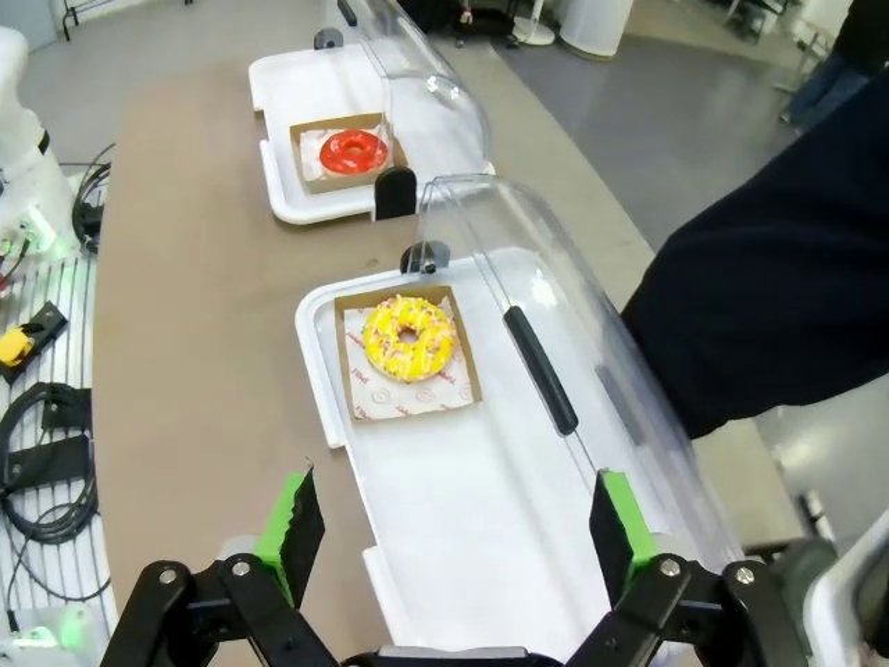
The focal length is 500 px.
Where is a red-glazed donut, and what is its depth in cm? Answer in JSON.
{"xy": [353, 152], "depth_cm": 64.2}
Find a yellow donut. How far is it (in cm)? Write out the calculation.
Location: (409, 361)
Endpoints: (365, 324), (452, 353)
Size in the image = sqrt((452 - 365)^2 + (353 - 324)^2) = 92 px
Physical size: about 9.3 cm
Depth = focal length * physical size / size in the image = 500 * 9.3 / 92 = 50.5 cm
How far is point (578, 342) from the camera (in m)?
0.36
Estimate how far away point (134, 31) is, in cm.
247.9
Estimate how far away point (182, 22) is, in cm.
253.5
